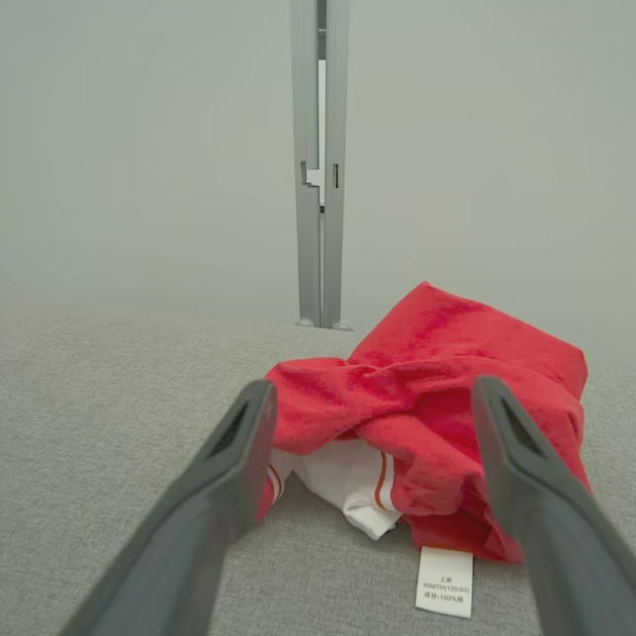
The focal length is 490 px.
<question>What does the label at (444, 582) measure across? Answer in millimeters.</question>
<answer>26</answer>
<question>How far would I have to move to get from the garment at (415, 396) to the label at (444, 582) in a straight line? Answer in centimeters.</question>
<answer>9.2</answer>
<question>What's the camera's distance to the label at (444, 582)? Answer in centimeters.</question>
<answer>23.9</answer>
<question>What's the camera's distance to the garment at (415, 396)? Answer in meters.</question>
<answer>0.251</answer>
